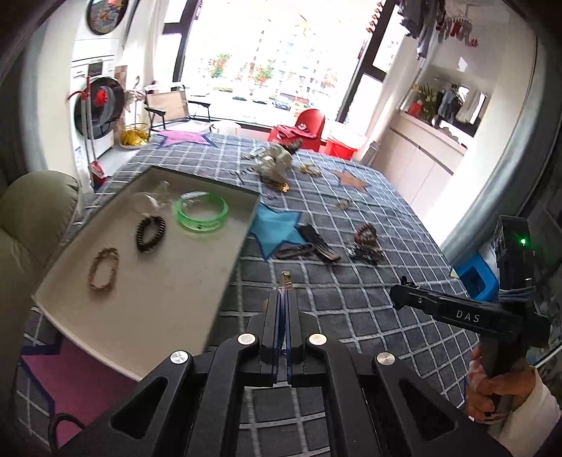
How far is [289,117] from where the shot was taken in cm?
205.5

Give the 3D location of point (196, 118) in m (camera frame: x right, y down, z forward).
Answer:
(-0.760, -1.066, 1.566)

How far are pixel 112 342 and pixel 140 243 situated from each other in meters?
0.124

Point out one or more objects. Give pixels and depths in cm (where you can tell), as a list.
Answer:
- tan bead bracelet [104,269]
- dark bead bracelet [150,233]
- green bangle [201,214]
- white tray [141,316]: 17.6 cm

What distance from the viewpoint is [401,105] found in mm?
1701

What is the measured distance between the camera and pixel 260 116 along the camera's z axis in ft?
6.641

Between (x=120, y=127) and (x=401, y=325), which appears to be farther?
(x=120, y=127)

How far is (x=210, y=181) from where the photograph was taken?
0.326 meters

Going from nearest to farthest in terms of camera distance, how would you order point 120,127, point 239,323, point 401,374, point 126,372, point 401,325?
1. point 401,374
2. point 126,372
3. point 239,323
4. point 401,325
5. point 120,127

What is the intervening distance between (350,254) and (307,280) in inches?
3.85

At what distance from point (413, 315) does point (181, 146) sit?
605mm

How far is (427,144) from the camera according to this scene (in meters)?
1.413

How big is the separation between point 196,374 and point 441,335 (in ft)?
1.207

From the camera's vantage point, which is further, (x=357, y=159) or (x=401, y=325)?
(x=357, y=159)

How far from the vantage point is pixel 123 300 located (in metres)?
0.179

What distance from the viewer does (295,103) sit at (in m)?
1.939

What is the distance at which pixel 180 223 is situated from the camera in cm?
28.0

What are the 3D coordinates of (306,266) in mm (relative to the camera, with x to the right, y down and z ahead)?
(31, 35, 293)
